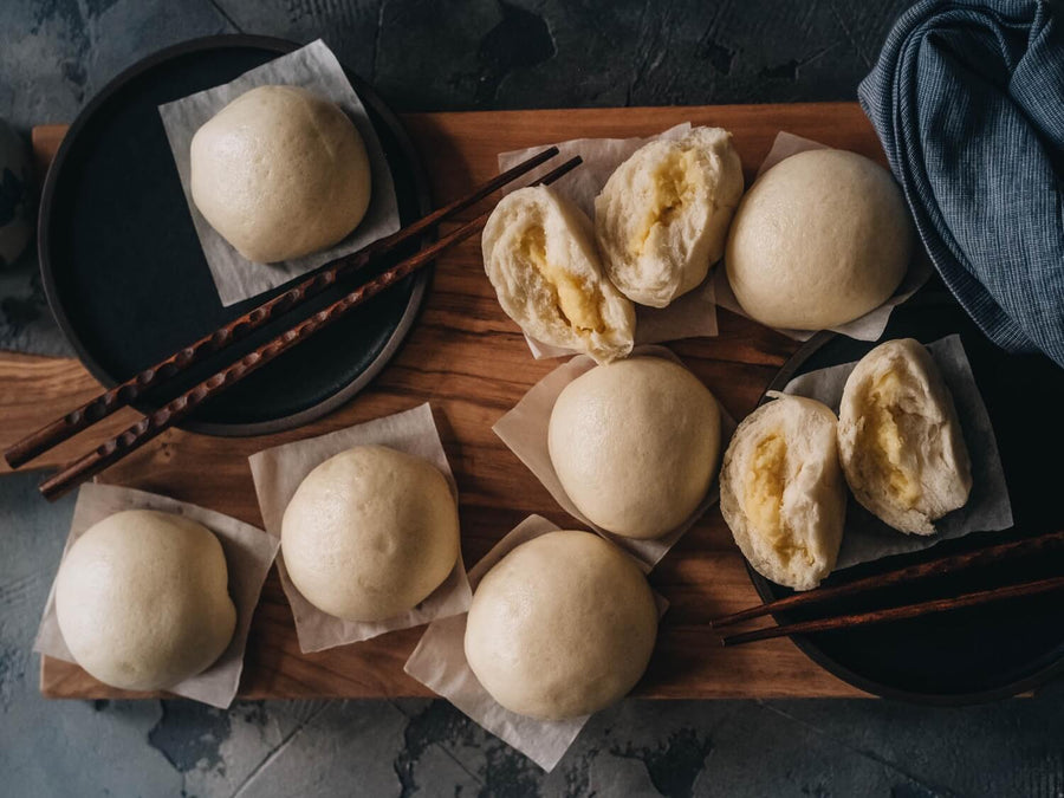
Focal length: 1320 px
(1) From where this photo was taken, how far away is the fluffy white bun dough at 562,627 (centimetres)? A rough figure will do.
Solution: about 48 centimetres
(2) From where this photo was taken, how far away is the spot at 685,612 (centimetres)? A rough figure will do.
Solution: about 50 centimetres
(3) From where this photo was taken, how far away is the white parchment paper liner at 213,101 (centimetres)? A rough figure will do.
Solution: about 51 centimetres
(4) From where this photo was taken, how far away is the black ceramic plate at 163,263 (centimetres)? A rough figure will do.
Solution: about 52 centimetres
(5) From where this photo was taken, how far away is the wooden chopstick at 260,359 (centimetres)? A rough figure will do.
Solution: about 49 centimetres
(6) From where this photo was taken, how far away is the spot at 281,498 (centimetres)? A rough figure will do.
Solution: about 51 centimetres
